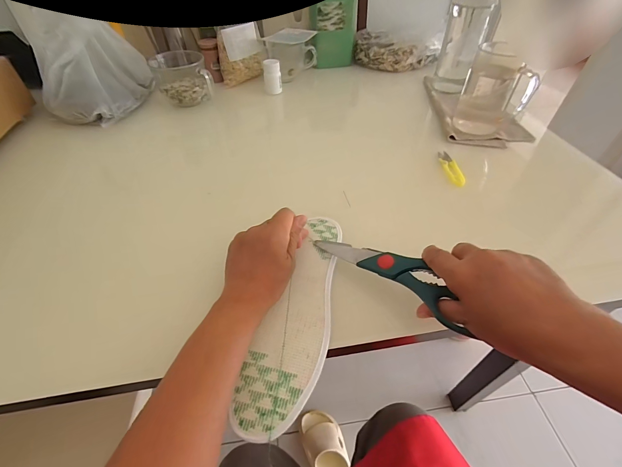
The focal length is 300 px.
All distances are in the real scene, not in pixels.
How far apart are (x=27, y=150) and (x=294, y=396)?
0.618m

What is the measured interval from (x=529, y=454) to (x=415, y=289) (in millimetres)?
944

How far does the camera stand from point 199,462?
0.606 feet

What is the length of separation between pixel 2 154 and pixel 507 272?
724 millimetres

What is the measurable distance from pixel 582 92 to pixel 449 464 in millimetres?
1719

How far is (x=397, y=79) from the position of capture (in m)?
0.764

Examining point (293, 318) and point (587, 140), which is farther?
point (587, 140)

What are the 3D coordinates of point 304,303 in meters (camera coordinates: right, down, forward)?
(-0.007, 0.071, 0.300)

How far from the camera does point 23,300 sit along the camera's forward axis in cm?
50.1

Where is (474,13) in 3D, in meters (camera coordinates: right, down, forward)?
(0.287, -0.386, 0.521)

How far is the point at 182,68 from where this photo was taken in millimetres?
645

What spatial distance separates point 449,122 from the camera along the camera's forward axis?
0.552 metres

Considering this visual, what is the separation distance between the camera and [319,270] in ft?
1.081

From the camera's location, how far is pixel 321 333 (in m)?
0.280

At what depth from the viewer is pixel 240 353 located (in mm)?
241

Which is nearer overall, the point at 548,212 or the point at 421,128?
the point at 548,212

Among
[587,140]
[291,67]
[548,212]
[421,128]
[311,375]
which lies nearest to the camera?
[311,375]

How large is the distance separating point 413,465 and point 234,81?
2.609ft

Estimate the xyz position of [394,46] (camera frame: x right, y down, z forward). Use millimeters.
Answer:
(208, -466, 738)

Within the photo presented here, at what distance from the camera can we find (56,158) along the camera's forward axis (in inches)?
21.44

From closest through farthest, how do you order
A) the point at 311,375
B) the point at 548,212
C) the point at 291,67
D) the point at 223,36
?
the point at 311,375 → the point at 548,212 → the point at 223,36 → the point at 291,67

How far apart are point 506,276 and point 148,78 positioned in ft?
2.501

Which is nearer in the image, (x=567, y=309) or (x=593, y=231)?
(x=567, y=309)
